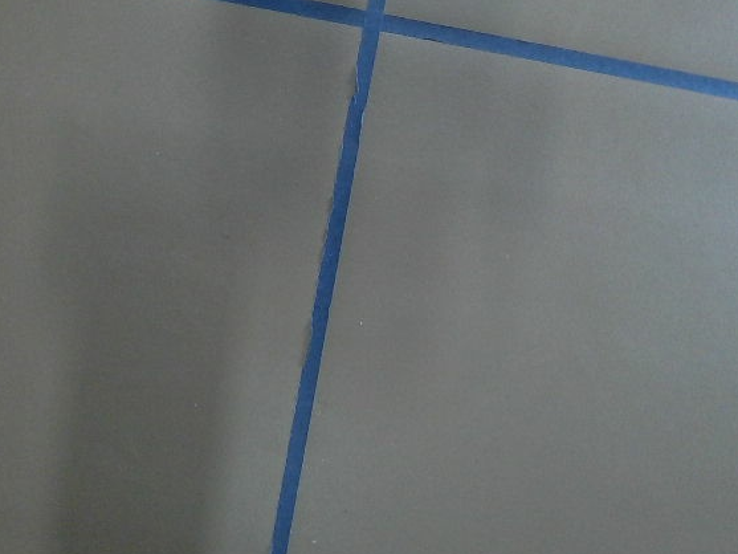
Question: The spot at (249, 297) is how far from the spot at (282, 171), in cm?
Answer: 7.6 cm

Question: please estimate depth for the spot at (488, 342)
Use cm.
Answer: 36.9 cm

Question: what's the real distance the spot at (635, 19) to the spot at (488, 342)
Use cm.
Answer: 21.0 cm

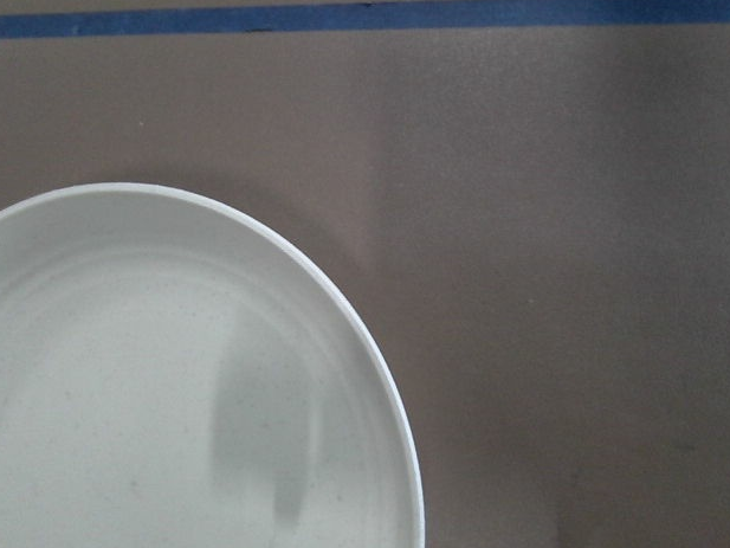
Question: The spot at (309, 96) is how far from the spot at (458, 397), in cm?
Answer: 11.6 cm

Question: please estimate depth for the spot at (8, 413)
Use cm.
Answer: 19.9 cm

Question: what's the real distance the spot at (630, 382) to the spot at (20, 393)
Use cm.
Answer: 21.0 cm

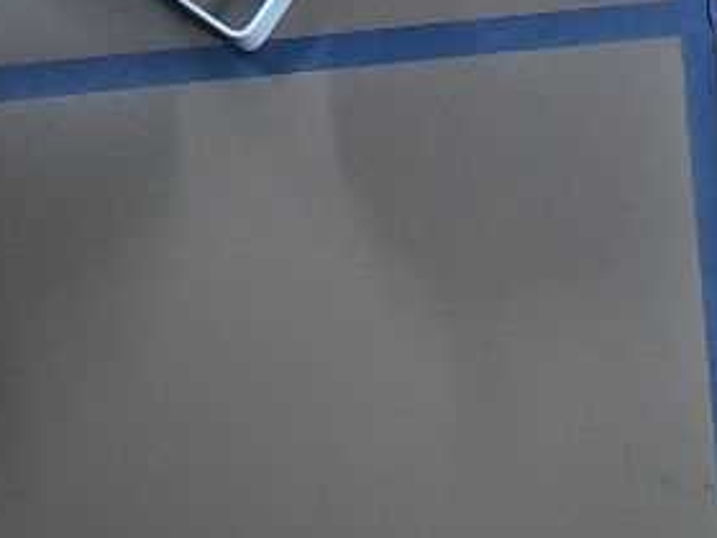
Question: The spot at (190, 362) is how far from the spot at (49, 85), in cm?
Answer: 8.3 cm

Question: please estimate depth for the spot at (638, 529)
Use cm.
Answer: 30.7 cm

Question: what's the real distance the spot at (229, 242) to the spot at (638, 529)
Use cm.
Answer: 13.3 cm

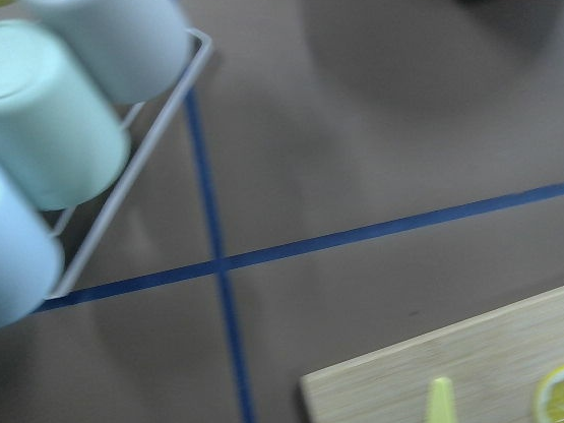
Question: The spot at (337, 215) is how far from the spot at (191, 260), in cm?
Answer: 11.5 cm

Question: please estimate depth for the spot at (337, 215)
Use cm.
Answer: 35.5 cm

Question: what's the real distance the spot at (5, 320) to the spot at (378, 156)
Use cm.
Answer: 26.6 cm

